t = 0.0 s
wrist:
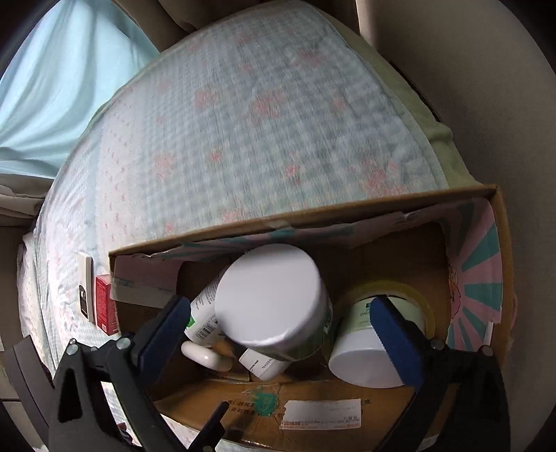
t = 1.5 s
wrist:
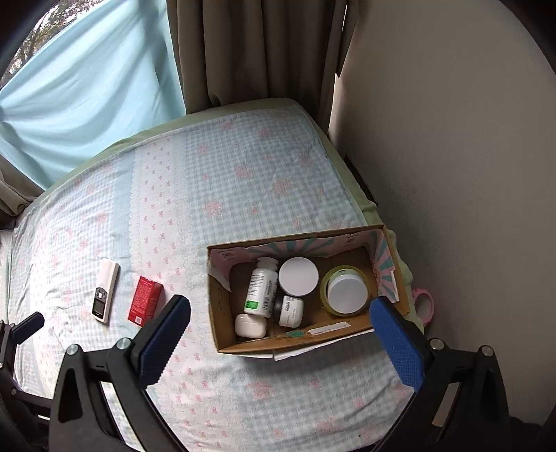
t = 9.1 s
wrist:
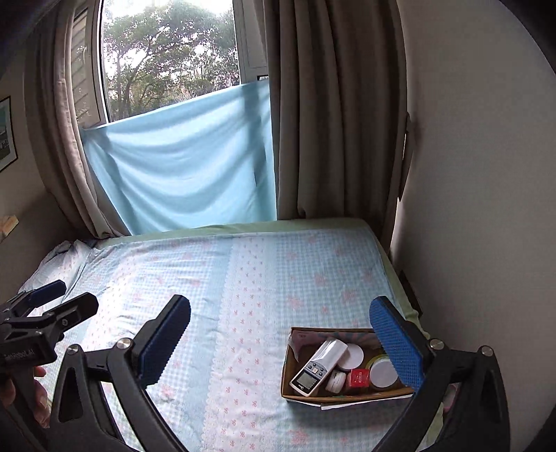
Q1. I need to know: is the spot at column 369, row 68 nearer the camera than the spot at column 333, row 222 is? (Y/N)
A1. Y

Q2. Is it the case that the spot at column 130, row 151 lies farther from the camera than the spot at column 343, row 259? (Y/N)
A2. Y

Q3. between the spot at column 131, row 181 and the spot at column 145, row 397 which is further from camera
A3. The spot at column 131, row 181

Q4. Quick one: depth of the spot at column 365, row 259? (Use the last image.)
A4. 725 mm

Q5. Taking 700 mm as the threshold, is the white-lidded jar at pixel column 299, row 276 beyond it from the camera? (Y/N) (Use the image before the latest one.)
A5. N

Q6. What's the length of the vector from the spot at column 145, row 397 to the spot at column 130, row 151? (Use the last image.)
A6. 1320 mm

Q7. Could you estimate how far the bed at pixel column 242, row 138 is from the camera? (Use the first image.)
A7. 235 mm

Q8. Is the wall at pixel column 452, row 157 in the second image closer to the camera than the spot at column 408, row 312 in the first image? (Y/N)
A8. N

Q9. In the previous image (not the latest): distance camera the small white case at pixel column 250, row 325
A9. 360 mm

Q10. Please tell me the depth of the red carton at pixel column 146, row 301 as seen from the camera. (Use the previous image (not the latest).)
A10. 361 mm

